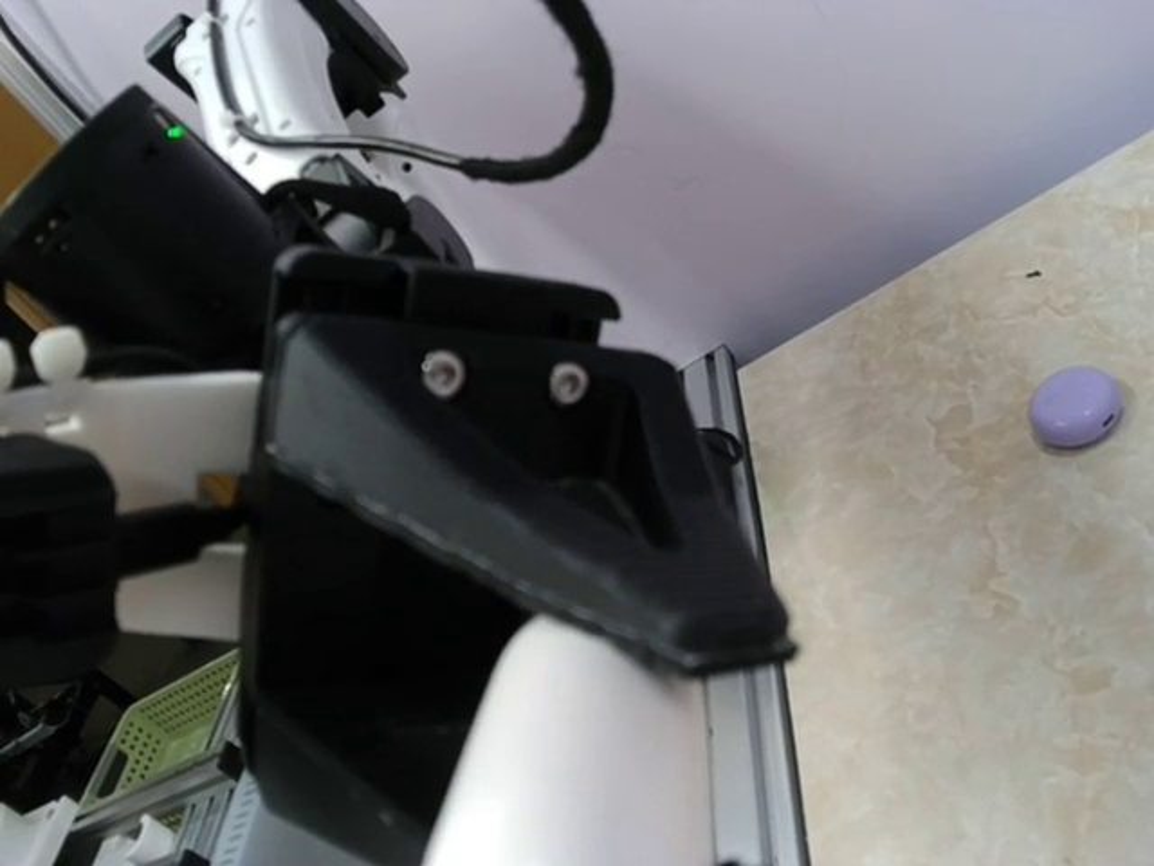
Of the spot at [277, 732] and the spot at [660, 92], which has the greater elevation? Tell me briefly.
Of the spot at [277, 732] and the spot at [660, 92], the spot at [277, 732] is higher.

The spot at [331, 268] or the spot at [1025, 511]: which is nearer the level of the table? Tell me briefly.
The one that's lower is the spot at [1025, 511].

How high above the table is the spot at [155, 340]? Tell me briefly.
Relative to the table, the height of the spot at [155, 340] is 34.1 cm.

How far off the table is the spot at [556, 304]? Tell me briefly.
Relative to the table, the height of the spot at [556, 304] is 30.4 cm.

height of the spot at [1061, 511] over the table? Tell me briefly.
Measured up from the table, the spot at [1061, 511] is at 0.0 cm.

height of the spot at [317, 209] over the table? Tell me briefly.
Relative to the table, the height of the spot at [317, 209] is 32.9 cm.

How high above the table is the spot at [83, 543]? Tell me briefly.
The spot at [83, 543] is 33.3 cm above the table.

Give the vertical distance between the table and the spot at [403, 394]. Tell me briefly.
Relative to the table, the height of the spot at [403, 394] is 32.1 cm.

